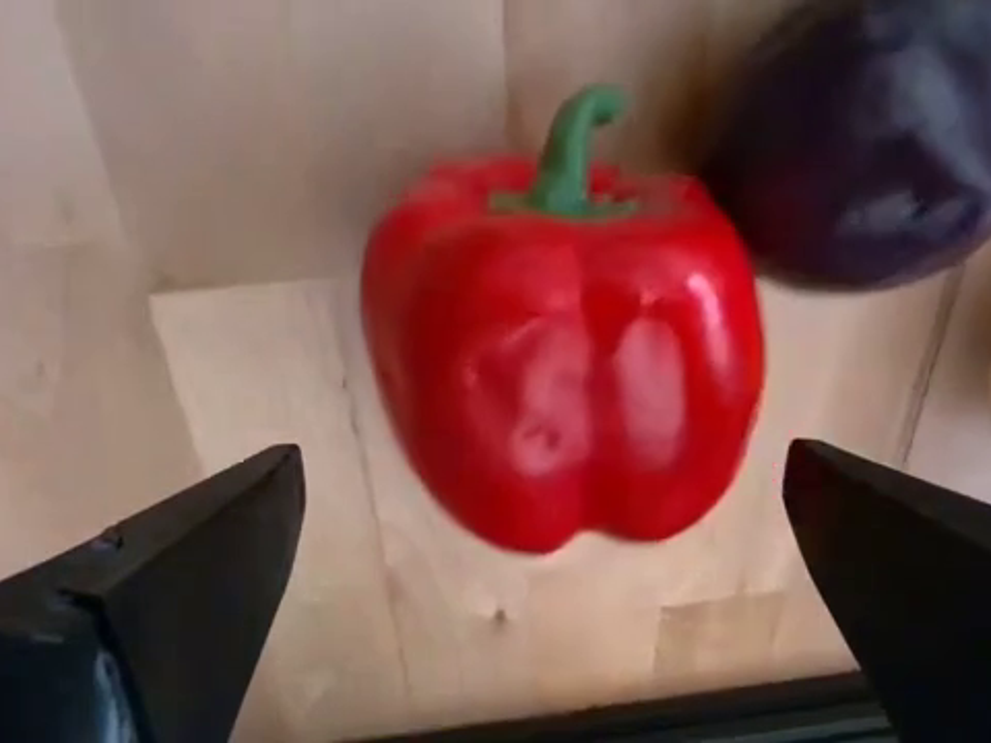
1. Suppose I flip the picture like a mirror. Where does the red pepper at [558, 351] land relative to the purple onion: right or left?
right
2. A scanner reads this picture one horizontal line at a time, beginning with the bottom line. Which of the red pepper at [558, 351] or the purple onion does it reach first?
the red pepper
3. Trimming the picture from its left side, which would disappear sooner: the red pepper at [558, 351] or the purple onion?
the red pepper
